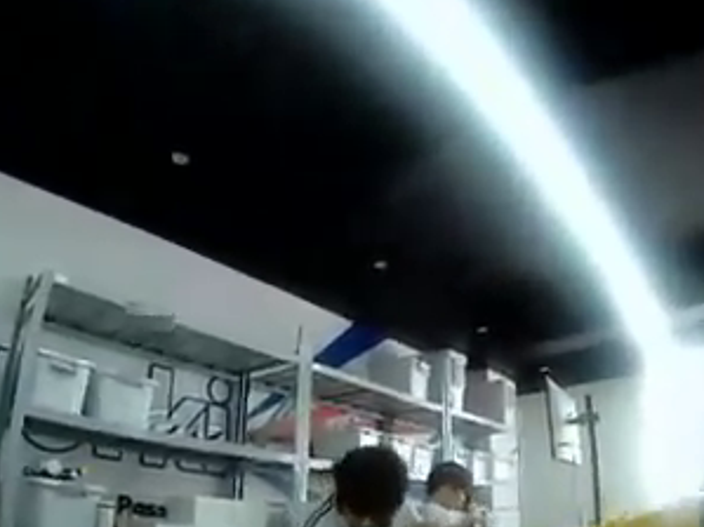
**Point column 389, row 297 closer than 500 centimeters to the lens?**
yep

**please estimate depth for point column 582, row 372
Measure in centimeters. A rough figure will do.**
approximately 483 centimeters

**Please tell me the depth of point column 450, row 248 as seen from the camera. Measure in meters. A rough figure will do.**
approximately 3.40 meters

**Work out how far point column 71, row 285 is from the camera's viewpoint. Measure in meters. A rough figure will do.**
approximately 1.92 meters

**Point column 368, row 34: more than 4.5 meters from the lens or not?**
nope

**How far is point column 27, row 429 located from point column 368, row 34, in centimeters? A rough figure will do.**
approximately 244 centimeters

